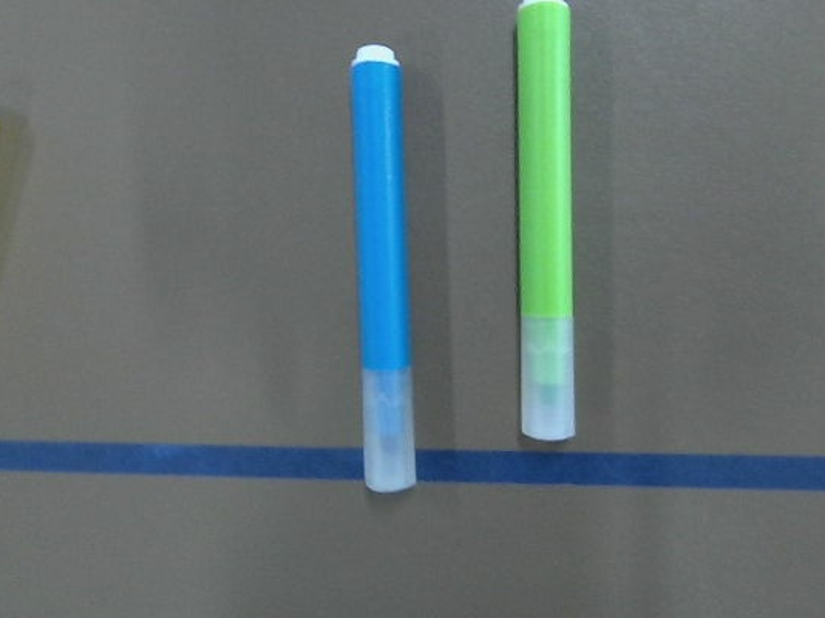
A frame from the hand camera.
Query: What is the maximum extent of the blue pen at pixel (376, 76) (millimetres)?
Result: Taking its longest dimension, the blue pen at pixel (376, 76) measures about 135 millimetres.
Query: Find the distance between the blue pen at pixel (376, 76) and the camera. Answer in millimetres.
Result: Looking through the camera, the blue pen at pixel (376, 76) is about 215 millimetres away.
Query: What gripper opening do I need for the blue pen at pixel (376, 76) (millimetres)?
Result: The blue pen at pixel (376, 76) measures 15 millimetres across.
